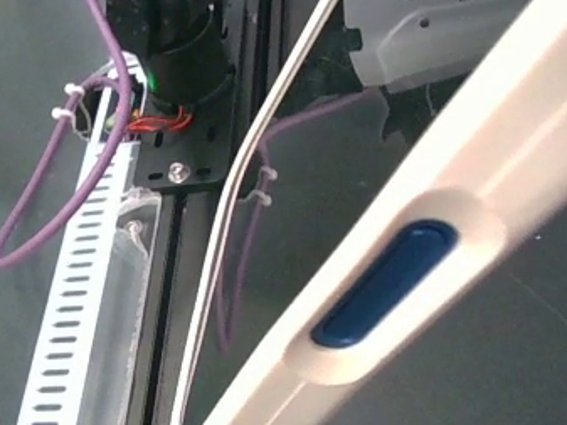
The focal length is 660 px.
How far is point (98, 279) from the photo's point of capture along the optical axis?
1.406 ft

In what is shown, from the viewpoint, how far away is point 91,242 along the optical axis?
0.448 meters

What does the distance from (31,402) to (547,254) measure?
12.40 inches

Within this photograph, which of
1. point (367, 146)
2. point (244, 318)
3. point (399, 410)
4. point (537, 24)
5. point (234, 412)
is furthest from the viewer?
point (367, 146)

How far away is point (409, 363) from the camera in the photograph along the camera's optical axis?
1.175 ft

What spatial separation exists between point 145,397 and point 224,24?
0.989 feet

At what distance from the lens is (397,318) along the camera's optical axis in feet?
0.211

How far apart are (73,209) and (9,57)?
0.945ft

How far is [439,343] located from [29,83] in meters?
0.415

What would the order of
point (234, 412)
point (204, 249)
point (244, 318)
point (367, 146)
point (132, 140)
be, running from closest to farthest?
point (234, 412) → point (244, 318) → point (204, 249) → point (367, 146) → point (132, 140)

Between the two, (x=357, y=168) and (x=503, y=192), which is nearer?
(x=503, y=192)

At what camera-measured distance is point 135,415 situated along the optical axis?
367mm

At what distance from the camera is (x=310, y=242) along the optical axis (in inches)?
16.43

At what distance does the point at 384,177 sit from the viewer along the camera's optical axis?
1.434ft

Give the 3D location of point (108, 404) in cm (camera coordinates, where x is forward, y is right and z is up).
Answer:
(37.5, -10.2, -11.2)

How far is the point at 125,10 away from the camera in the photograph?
40.5cm

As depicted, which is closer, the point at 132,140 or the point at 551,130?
the point at 551,130

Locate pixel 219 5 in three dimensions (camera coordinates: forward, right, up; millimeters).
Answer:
(517, -50, 161)

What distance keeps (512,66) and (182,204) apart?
41.4 centimetres

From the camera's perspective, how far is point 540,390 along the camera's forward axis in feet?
1.107

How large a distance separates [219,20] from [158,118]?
0.092 metres

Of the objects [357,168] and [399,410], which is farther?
[357,168]

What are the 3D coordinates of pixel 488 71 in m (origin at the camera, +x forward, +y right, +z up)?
(0.050, 0.015, 0.010)
